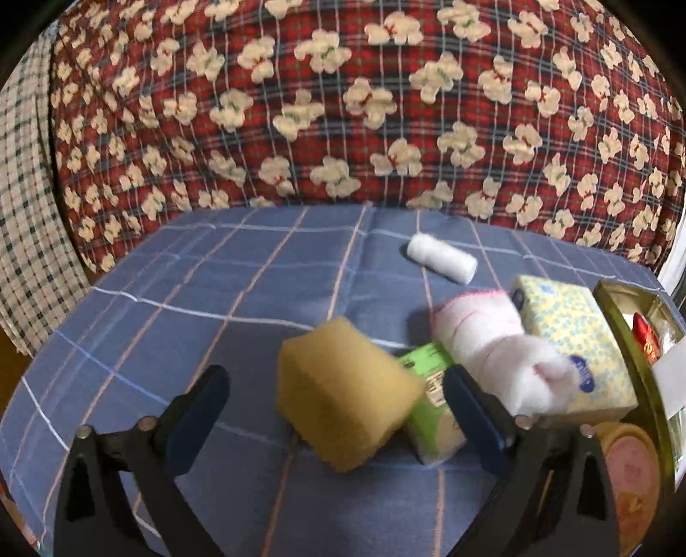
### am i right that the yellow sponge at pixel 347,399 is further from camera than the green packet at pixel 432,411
No

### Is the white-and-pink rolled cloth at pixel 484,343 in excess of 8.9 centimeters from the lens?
Yes

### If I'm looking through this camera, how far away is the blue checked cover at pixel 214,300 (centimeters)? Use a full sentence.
Measured from the camera, the blue checked cover at pixel 214,300 is 24.1 centimeters away.

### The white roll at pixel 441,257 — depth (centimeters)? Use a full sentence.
The depth of the white roll at pixel 441,257 is 26.1 centimeters.

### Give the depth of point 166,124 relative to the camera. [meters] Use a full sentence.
Point 166,124 appears at a camera distance of 0.322 meters.

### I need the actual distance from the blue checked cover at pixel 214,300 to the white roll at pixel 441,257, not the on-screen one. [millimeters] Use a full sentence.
As the crow flies, the blue checked cover at pixel 214,300 to the white roll at pixel 441,257 is 237 millimeters.

